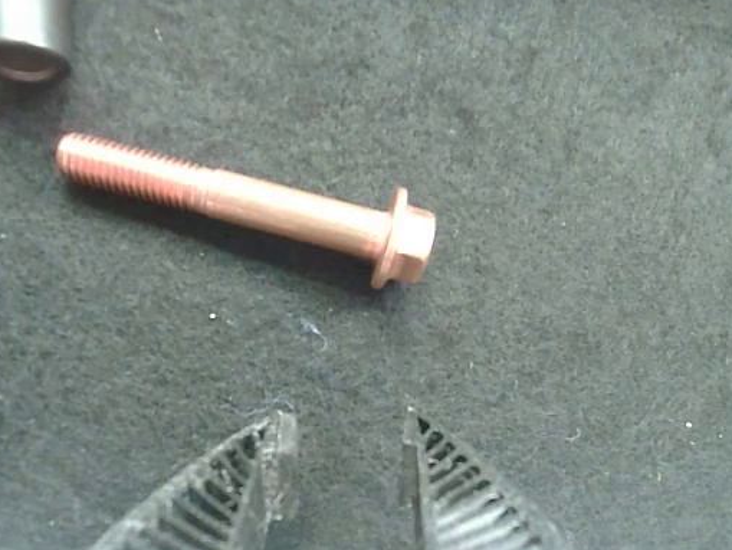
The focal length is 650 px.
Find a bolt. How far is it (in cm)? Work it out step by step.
Position in the image: (250, 208)
Edges: (98, 188), (431, 245)
Size in pixels = sqrt((431 - 98)^2 + (245 - 188)^2) = 338 px
True size ≈ 7.2 cm
Distance from the camera = focal length * true size / size in pixels = 650 * 7.2 / 338 = 13.8 cm
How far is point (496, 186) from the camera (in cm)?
15.7
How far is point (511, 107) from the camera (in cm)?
16.0
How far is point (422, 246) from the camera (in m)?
0.137
